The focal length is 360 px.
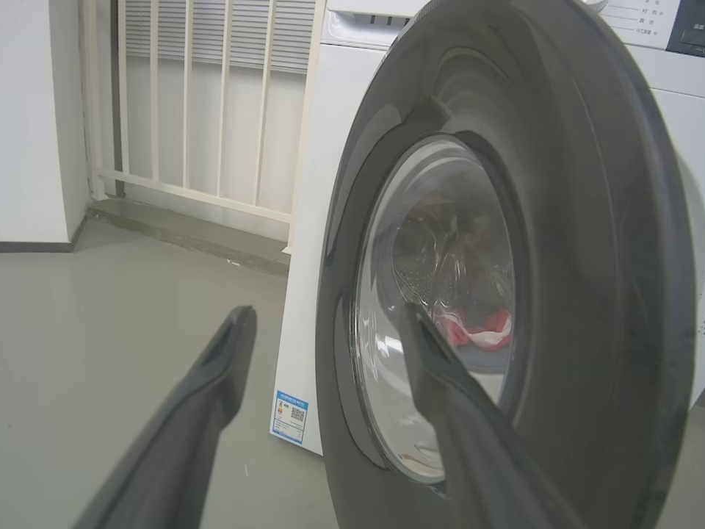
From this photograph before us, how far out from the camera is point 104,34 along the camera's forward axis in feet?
5.10

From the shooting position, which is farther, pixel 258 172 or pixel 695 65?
pixel 258 172

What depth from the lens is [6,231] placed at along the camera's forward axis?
4.441ft

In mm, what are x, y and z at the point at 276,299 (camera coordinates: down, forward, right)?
(141, 1384, -297)

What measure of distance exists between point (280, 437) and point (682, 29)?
2.808ft

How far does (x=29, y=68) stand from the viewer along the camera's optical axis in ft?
3.96

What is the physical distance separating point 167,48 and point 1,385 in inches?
57.19

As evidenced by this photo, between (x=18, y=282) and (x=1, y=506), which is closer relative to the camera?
(x=1, y=506)

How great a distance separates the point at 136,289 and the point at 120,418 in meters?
0.67

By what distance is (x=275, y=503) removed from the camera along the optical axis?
611mm

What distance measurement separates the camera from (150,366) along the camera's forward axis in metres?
0.89

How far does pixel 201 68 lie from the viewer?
1.51 m

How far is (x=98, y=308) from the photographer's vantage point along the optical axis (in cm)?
109.6

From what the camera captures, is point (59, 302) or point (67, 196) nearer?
point (59, 302)

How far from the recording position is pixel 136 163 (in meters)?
1.74

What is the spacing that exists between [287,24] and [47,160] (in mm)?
1097

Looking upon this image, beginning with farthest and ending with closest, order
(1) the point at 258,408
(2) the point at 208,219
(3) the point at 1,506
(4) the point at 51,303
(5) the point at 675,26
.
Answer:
1. (2) the point at 208,219
2. (4) the point at 51,303
3. (1) the point at 258,408
4. (3) the point at 1,506
5. (5) the point at 675,26

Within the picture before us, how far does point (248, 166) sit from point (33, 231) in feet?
3.14

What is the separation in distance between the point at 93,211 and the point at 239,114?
1006 mm

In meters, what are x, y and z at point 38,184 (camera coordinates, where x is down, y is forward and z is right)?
(-0.332, 1.347, -1.276)

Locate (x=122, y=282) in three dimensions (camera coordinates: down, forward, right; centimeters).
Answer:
(6.9, 130.1, -88.3)

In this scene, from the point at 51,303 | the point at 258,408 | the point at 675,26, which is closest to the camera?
the point at 675,26

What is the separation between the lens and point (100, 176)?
70.48 inches
